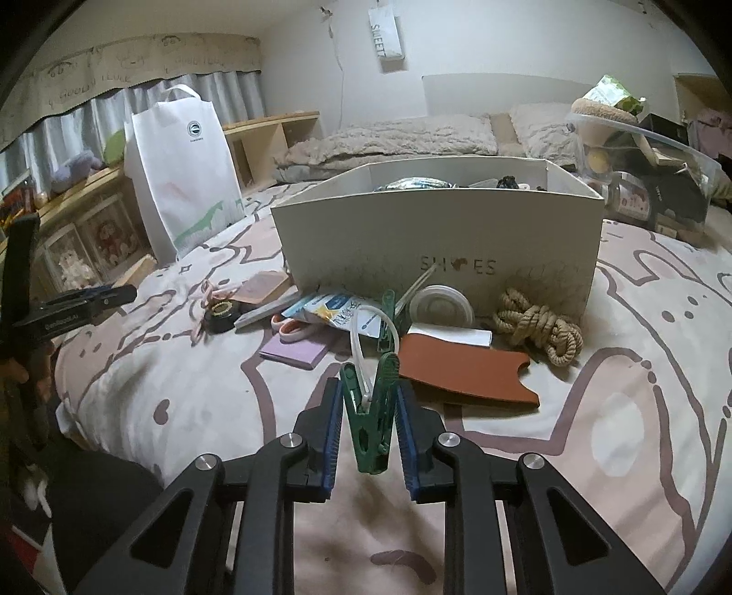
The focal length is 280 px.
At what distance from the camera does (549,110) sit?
0.697 meters

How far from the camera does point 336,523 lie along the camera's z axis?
11.9 centimetres

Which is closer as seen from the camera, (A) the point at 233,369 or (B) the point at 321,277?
(A) the point at 233,369

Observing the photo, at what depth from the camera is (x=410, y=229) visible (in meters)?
0.222

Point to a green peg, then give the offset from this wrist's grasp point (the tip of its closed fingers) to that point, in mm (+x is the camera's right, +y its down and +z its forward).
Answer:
[369, 412], offset (-1, 2, -22)

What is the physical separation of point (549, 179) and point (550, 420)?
35.7 centimetres

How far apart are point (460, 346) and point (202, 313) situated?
1.067ft

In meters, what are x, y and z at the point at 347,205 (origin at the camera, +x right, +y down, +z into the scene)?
(-0.019, -0.094, 0.231)

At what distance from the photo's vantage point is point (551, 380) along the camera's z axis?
16.9 centimetres

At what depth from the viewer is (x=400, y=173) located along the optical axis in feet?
1.423

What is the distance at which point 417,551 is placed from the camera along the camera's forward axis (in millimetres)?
100

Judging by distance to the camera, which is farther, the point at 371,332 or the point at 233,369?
the point at 233,369

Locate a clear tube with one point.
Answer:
(355, 336)

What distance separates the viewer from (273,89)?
3.795ft

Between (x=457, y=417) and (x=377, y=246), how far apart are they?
0.156m

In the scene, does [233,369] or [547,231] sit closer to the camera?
[547,231]

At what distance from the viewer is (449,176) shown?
1.327 ft

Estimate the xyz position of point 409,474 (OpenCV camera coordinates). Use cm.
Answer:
(1.2, 4.7, 7.2)

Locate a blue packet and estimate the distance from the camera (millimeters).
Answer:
[330, 309], 245 millimeters

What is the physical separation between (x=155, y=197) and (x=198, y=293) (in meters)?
0.290
